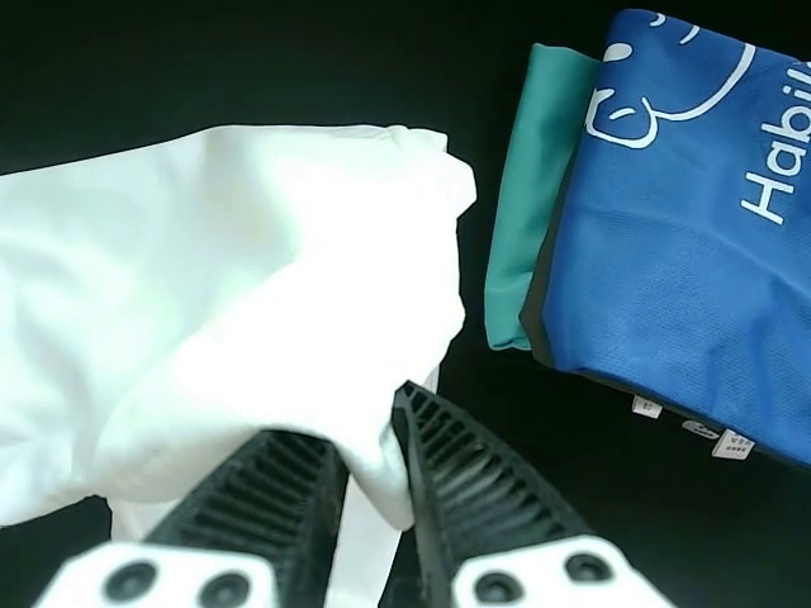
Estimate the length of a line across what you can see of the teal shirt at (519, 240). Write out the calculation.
Actual size ~ 14.5 cm
Edges: (493, 348), (567, 48)
Size in pixels = sqrt((567 - 493)**2 + (348 - 48)**2) = 309 px
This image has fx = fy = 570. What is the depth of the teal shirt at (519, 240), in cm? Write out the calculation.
Distance = focal length * actual size / size in pixels = 570 * 14.5 / 309 = 26.7 cm
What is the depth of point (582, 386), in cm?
27.3
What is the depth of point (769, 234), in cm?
21.7
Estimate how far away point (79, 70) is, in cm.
25.5
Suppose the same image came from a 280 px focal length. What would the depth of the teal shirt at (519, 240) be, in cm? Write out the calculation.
Distance = focal length * actual size / size in pixels = 280 * 14.5 / 309 = 13.1 cm
